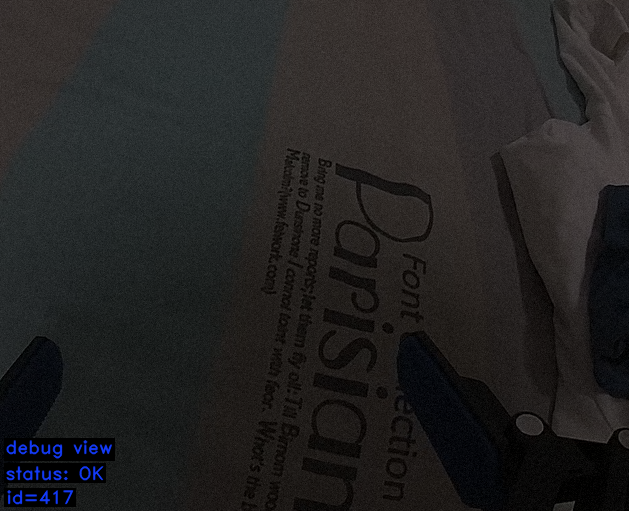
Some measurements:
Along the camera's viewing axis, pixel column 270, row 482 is 16 cm out.
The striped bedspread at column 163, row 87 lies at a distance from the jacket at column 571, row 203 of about 28 cm.
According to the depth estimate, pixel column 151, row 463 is 15 cm from the camera.
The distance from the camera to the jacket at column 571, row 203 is 24 cm.
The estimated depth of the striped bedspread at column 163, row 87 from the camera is 24 cm.
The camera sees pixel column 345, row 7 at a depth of 33 cm.
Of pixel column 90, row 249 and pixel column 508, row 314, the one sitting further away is pixel column 508, row 314.
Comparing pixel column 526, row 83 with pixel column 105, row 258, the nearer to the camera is pixel column 105, row 258.
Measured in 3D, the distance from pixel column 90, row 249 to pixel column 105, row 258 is 1 cm.
